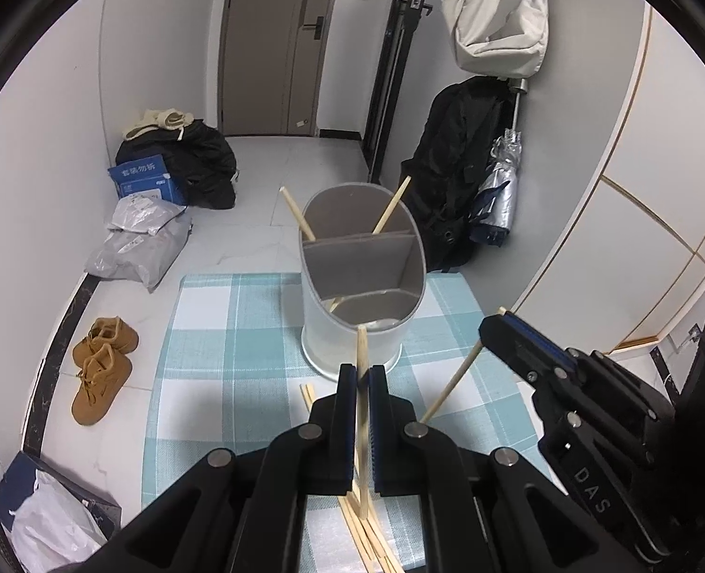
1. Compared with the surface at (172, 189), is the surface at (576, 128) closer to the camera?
yes
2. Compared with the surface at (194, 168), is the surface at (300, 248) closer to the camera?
yes
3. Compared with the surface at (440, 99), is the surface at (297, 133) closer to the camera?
no
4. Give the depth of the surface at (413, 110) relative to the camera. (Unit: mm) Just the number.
983
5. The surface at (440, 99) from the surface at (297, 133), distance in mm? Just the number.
2067
